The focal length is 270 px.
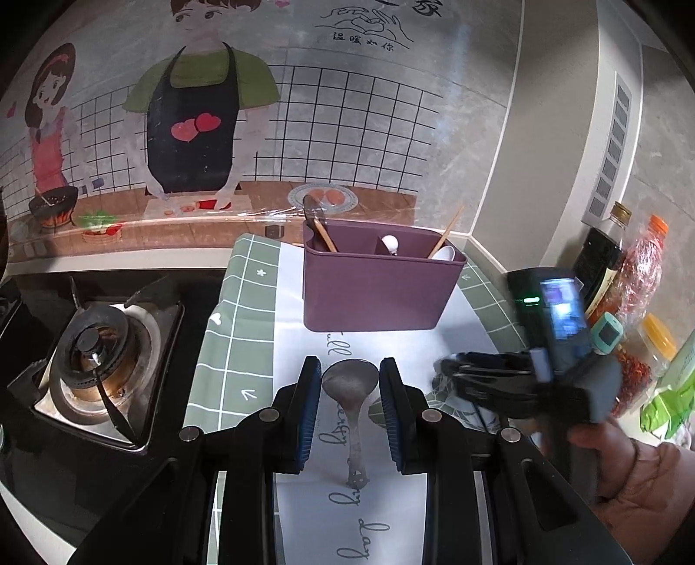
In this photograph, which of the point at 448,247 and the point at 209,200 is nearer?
the point at 448,247

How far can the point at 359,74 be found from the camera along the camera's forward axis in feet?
0.995

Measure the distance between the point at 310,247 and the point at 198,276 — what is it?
0.669 ft

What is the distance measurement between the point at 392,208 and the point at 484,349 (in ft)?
0.941

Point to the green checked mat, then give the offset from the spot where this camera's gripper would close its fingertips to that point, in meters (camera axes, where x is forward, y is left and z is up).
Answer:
(235, 330), offset (0.156, 0.131, -0.008)

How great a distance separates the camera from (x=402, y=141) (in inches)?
15.22

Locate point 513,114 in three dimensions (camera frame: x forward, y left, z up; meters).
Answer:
(0.346, -0.309, 0.338)

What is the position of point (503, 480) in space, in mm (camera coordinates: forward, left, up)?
(46, -38, -46)

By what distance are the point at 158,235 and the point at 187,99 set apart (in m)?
0.245

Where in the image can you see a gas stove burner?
[96, 352]

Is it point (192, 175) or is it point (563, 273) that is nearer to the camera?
point (563, 273)

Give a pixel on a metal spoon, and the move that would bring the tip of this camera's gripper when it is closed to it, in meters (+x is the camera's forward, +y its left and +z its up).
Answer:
(351, 391), offset (-0.002, -0.001, -0.015)

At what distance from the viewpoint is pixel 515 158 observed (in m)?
0.370

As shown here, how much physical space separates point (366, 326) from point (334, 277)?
8.5 cm

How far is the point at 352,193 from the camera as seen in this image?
43.3cm

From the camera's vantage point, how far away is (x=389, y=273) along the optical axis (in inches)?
11.08

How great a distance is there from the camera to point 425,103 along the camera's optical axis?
0.345 metres

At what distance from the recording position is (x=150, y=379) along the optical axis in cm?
20.6

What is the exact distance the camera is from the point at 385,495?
17.6 cm

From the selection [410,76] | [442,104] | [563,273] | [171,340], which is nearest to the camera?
[563,273]

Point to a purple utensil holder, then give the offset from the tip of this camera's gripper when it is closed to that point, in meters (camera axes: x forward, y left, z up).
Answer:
[377,283], offset (0.156, -0.031, 0.046)
